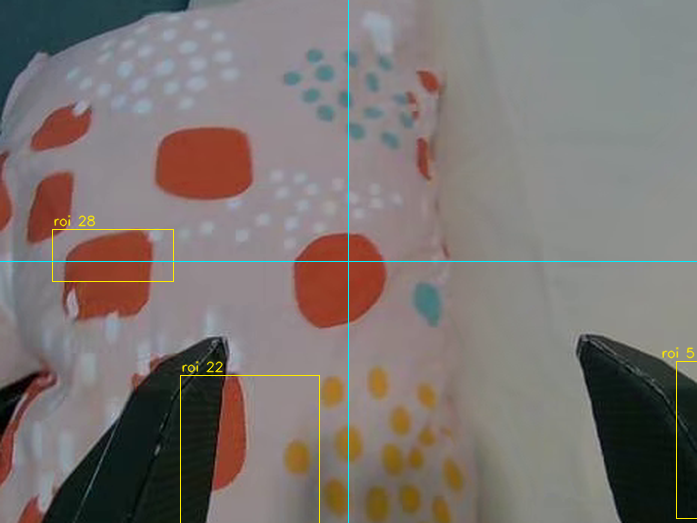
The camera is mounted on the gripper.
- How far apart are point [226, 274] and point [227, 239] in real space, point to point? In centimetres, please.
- 2 centimetres
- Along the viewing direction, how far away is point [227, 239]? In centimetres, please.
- 36 centimetres
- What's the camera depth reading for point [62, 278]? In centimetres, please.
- 37 centimetres
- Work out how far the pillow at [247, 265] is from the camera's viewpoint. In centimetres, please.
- 34 centimetres
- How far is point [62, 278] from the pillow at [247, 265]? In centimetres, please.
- 12 centimetres
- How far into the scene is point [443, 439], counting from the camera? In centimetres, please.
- 33 centimetres
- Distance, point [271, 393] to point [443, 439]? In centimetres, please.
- 10 centimetres
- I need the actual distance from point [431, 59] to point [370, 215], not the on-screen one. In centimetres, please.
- 22 centimetres
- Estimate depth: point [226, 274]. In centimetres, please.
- 34 centimetres
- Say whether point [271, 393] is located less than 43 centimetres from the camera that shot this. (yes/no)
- Yes
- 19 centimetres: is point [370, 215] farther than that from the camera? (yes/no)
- Yes
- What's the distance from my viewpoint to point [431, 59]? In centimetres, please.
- 53 centimetres
